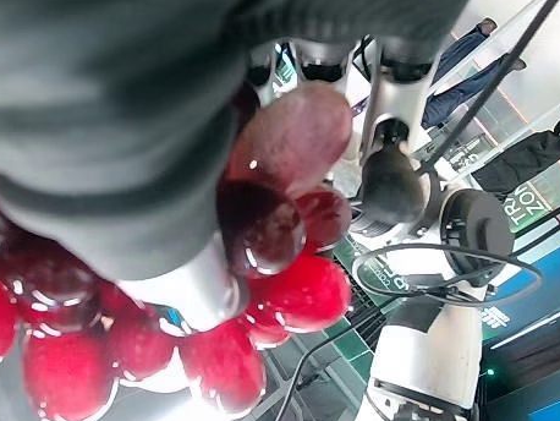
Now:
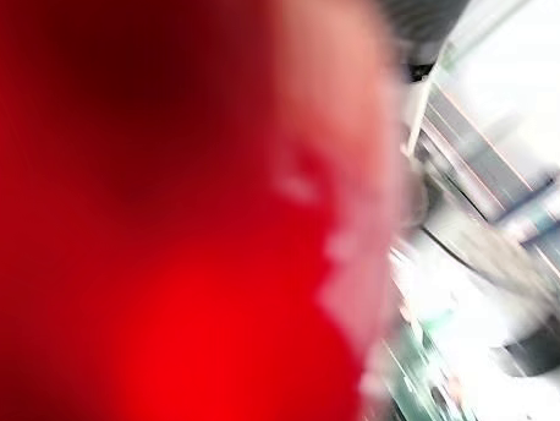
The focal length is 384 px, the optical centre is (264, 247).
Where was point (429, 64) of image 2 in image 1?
on the gripper
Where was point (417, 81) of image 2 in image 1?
on the gripper
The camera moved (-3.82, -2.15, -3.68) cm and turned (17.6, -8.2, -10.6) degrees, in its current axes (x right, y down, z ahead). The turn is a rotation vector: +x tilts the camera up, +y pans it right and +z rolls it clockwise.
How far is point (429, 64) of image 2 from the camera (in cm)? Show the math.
Same point in image 1: it moves with the camera, so can't triangulate
Depth: about 11.7 cm
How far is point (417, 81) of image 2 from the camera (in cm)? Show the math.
Same point in image 1: it moves with the camera, so can't triangulate
Depth: about 13.0 cm
